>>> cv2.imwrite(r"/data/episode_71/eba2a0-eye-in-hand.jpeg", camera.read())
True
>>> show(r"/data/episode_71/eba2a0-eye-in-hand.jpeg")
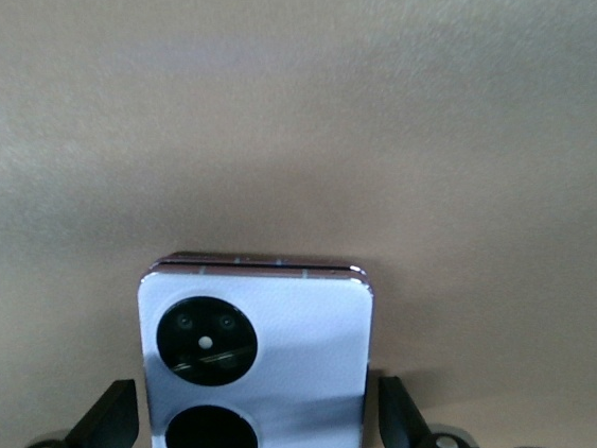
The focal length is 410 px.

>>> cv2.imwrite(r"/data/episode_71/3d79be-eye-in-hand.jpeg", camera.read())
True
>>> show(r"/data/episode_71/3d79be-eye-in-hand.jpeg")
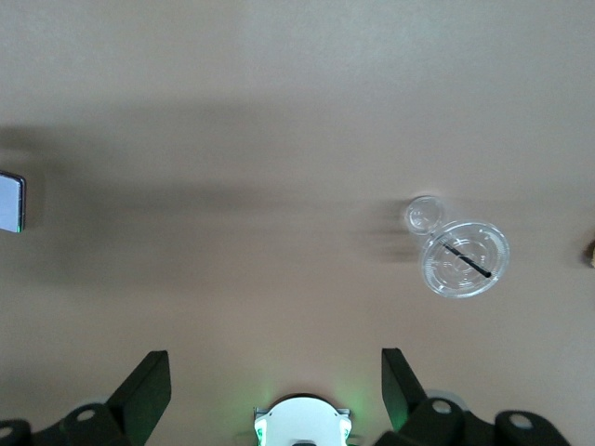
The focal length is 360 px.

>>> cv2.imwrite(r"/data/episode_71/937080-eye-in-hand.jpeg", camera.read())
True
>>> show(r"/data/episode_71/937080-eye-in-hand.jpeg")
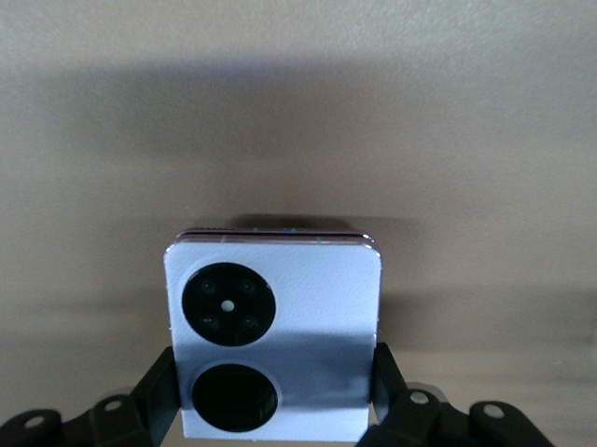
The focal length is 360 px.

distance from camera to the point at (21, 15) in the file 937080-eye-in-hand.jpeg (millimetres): 118
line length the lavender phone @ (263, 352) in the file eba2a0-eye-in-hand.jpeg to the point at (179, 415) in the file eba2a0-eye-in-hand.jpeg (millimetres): 37
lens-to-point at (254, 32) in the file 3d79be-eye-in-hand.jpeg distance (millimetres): 434
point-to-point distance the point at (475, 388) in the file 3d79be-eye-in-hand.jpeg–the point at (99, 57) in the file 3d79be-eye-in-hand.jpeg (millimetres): 814
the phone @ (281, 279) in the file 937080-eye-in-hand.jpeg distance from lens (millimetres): 119
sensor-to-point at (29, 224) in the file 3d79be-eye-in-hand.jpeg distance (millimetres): 531
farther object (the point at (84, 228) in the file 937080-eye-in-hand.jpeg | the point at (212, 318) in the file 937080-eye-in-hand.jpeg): point at (84, 228) in the file 937080-eye-in-hand.jpeg
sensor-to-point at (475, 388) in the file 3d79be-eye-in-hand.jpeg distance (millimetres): 675
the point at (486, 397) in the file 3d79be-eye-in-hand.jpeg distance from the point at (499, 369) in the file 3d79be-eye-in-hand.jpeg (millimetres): 71
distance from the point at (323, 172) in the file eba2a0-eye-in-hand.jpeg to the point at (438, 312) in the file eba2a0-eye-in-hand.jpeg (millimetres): 62
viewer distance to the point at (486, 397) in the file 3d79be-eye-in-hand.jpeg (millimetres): 684
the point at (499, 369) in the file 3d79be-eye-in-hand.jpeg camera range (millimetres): 656
